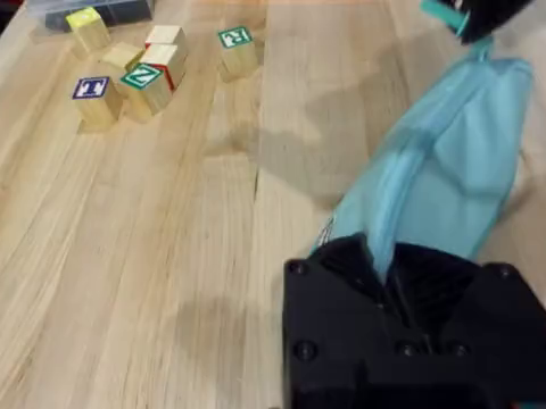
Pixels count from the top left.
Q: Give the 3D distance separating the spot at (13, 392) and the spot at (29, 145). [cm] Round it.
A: About 22 centimetres.
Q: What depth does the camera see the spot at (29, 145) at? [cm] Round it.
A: About 39 centimetres.
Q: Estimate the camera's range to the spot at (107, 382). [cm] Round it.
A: About 26 centimetres.
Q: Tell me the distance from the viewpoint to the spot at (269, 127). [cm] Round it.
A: About 37 centimetres.
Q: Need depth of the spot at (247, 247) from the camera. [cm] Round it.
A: About 30 centimetres.
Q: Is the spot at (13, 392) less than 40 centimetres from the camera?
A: Yes.
